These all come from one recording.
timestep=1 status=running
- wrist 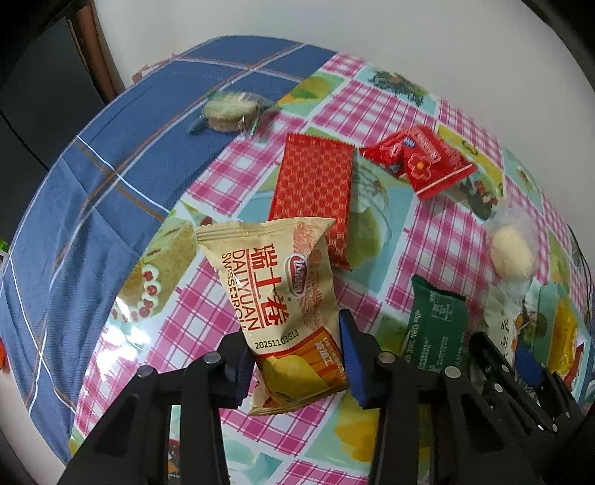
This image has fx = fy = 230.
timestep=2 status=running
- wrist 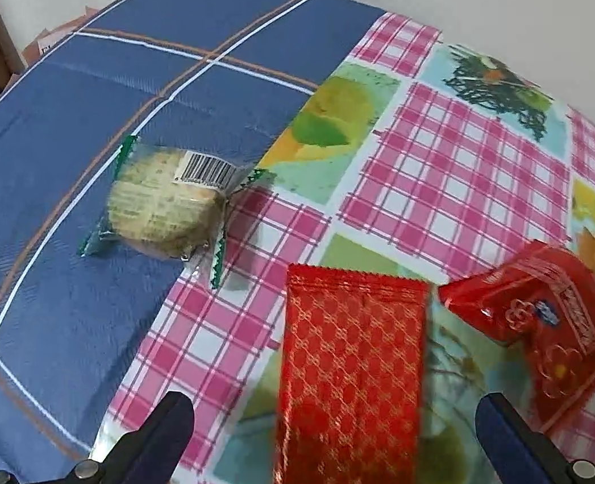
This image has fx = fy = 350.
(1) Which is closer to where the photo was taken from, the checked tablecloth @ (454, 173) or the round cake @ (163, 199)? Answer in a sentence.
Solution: When the checked tablecloth @ (454, 173) and the round cake @ (163, 199) are compared by distance to the camera, the closer is the round cake.
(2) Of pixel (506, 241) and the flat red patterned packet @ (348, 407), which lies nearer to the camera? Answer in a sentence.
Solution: Between pixel (506, 241) and the flat red patterned packet @ (348, 407), the lens is nearest to the flat red patterned packet @ (348, 407).
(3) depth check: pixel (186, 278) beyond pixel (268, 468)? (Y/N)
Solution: Y
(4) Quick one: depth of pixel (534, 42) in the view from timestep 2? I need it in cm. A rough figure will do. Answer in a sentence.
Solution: The camera depth at pixel (534, 42) in the view from timestep 2 is 21 centimeters.
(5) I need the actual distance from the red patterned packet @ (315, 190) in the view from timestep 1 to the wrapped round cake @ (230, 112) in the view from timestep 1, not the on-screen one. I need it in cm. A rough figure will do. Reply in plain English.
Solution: Straight-line distance, the red patterned packet @ (315, 190) in the view from timestep 1 to the wrapped round cake @ (230, 112) in the view from timestep 1: 11 centimeters.
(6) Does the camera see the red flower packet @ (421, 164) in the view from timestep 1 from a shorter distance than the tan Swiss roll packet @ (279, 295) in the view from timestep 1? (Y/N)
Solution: N
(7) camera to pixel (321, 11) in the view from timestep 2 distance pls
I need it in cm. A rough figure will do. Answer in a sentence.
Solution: The distance from the camera to pixel (321, 11) in the view from timestep 2 is 25 centimeters.
